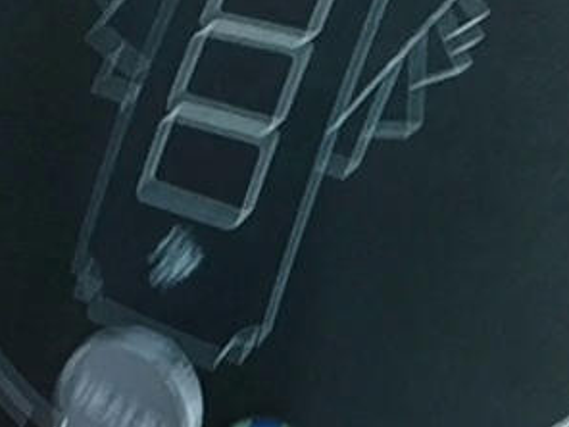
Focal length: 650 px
- camera distance: the point at x=398, y=135 less than the point at x=24, y=372?
- Yes.
- Determine the distance from the point at x=24, y=372 to the point at x=29, y=137. A rough figure will do. Use a full sentence.
- distance from the point at x=24, y=372 to the point at x=29, y=137 is roughly 99 mm
- Looking at this photo, what's the depth of the point at x=264, y=100? A rough figure will do. Use a full sentence.
- Looking through the camera, the point at x=264, y=100 is about 239 mm away.
- What distance separates the point at x=29, y=137 from the camera? A rough figure will do. Use a full sentence.
- The point at x=29, y=137 lies at roughly 272 mm from the camera.
- I want to know how far the point at x=398, y=135 is from the point at x=264, y=100. A rough figure will do. Use a full sentence.
- The segment joining the point at x=398, y=135 and the point at x=264, y=100 has a length of 52 mm.
- Determine whether the point at x=477, y=189 is located at a distance greater than 400 mm from the camera.
- No.
